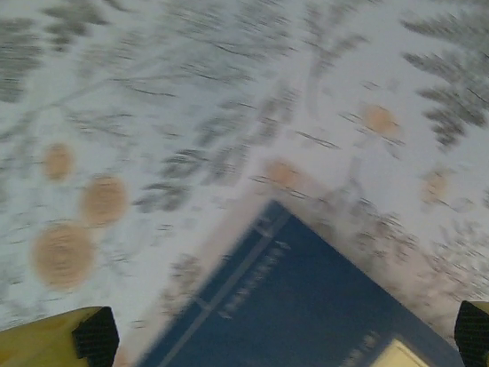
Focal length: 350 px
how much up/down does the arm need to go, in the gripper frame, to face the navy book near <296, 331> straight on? down 0.063 meters
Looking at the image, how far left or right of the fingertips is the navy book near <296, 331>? right 0.007 meters
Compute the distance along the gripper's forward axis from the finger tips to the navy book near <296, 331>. 0.055 meters
